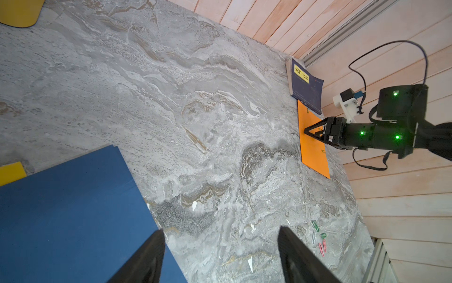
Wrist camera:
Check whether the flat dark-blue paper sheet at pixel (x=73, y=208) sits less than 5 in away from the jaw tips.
No.
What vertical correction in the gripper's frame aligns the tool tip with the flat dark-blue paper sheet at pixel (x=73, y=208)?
Down 1.4 in.
